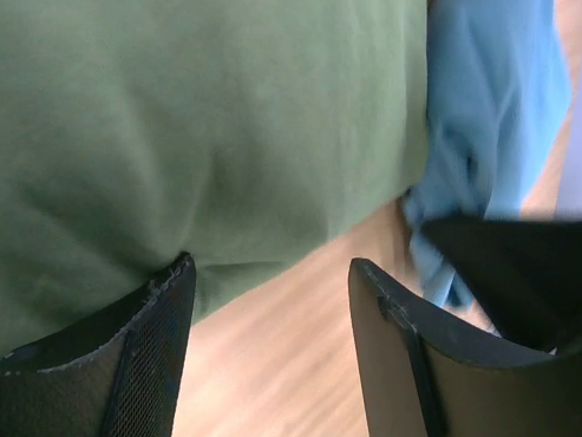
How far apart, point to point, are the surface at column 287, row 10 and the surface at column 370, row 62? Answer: The distance separating the surface at column 287, row 10 and the surface at column 370, row 62 is roughly 4.4 cm.
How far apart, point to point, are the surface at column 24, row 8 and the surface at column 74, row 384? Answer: The distance separating the surface at column 24, row 8 and the surface at column 74, row 384 is roughly 7.5 cm.
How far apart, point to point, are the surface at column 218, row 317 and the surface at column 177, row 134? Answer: The distance separating the surface at column 218, row 317 and the surface at column 177, row 134 is roughly 8.6 cm.
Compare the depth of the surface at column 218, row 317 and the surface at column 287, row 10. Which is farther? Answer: Comparing how far the surface at column 218, row 317 and the surface at column 287, row 10 are from the camera, the farther is the surface at column 218, row 317.
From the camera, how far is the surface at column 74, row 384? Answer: The distance from the camera to the surface at column 74, row 384 is 6.1 cm.
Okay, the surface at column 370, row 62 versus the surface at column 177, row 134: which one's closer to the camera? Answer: Measured from the camera, the closer of the surface at column 370, row 62 and the surface at column 177, row 134 is the surface at column 177, row 134.
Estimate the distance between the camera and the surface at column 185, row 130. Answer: Looking through the camera, the surface at column 185, row 130 is about 12.4 cm away.
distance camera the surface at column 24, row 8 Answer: Seen from the camera, the surface at column 24, row 8 lies at a depth of 9.1 cm.
